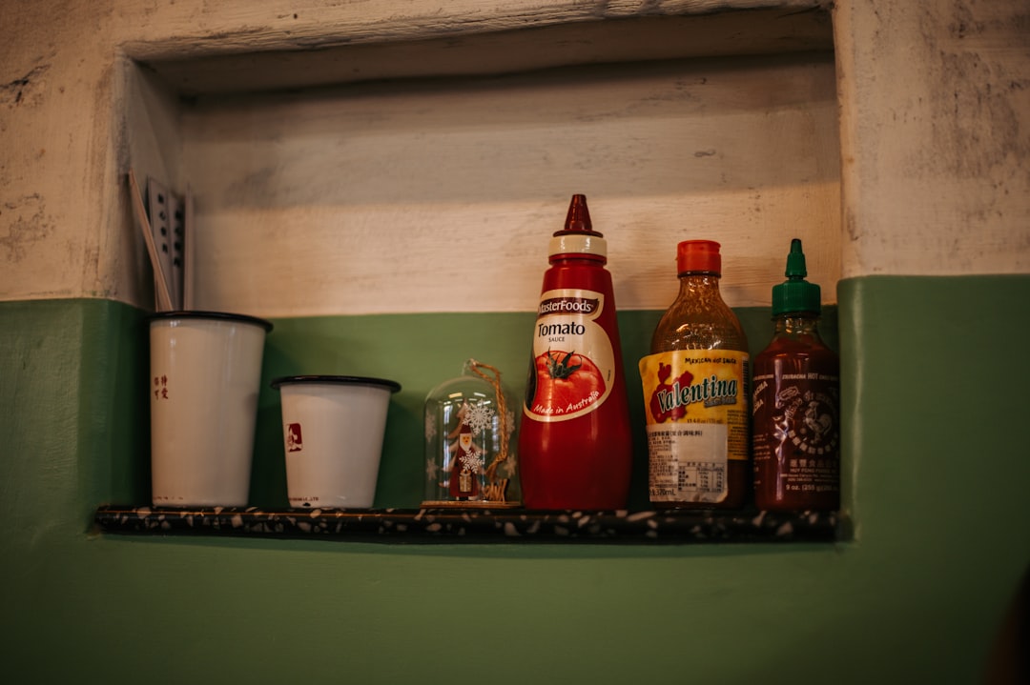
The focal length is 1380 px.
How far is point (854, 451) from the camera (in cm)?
82.6
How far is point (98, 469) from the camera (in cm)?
91.5
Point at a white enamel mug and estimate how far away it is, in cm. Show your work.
Pixel: (203, 406)
Edges: (196, 505), (209, 312)
Size in pixels = √((209 - 196)² + (505 - 312)²) = 193 px
Actual size ≈ 13.0 cm
Depth = focal length · actual size / size in pixels = 1380 · 13.0 / 193 = 93.0 cm
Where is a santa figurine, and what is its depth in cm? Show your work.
Pixel: (464, 462)
Edges: (463, 405), (464, 499)
Size in pixels = √((464 - 463)² + (499 - 405)²) = 94 px
Actual size ≈ 6.3 cm
Depth = focal length · actual size / size in pixels = 1380 · 6.3 / 94 = 92.5 cm
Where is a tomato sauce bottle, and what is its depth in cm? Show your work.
Pixel: (577, 379)
Edges: (574, 506), (577, 194)
Size in pixels = √((577 - 574)² + (506 - 194)²) = 312 px
Actual size ≈ 20.0 cm
Depth = focal length · actual size / size in pixels = 1380 · 20.0 / 312 = 88.5 cm
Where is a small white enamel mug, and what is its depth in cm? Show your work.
Pixel: (333, 438)
Edges: (329, 507), (338, 375)
Size in pixels = √((338 - 329)² + (507 - 375)²) = 132 px
Actual size ≈ 8.7 cm
Depth = focal length · actual size / size in pixels = 1380 · 8.7 / 132 = 91.0 cm
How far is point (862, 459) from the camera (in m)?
0.82
